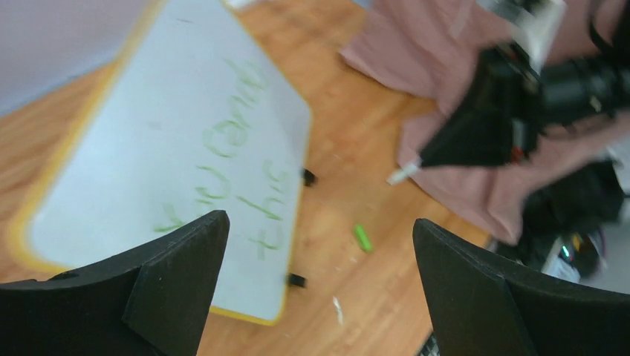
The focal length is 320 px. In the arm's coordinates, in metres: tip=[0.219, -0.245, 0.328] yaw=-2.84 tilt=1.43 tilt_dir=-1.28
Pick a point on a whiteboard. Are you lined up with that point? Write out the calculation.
Whiteboard: pixel (189, 148)
Going straight down, the gripper lands at: (299, 322)
Gap right in the image ≈ -0.121 m
Gap up in the image ≈ 0.129 m
Image right, in the arm's axes = (cos(yaw), sin(yaw)) = (cos(-2.84), sin(-2.84)) = (-0.955, -0.297)
Image up, in the arm's axes = (-sin(yaw), cos(yaw)) = (0.297, -0.955)
Move = gap right · image right + gap up · image up = -0.121 · (-0.955, -0.297) + 0.129 · (0.297, -0.955) = (0.154, -0.087) m
Goal = tip + move = (0.219, -0.245) + (0.154, -0.087) = (0.373, -0.332) m
Length of the move = √(0.154² + (-0.087)²) = 0.177 m
Lined up (within 0.02 m)? 0.177 ≥ 0.02, so no
